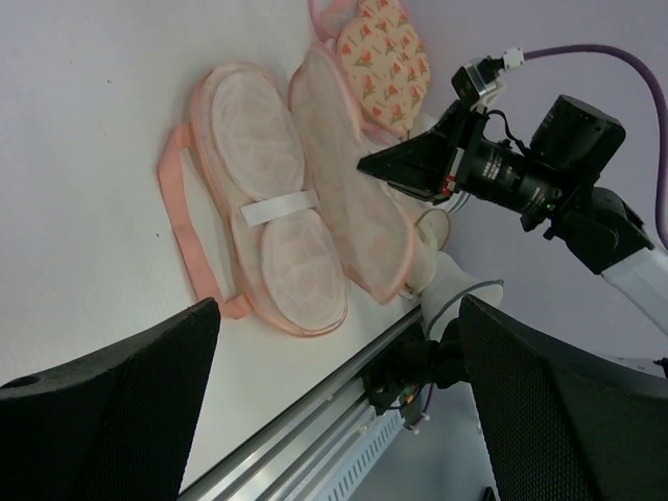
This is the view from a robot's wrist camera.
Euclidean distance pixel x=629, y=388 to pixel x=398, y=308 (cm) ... 63
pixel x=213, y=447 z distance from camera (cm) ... 36
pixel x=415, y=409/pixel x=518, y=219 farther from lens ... pixel x=518, y=219
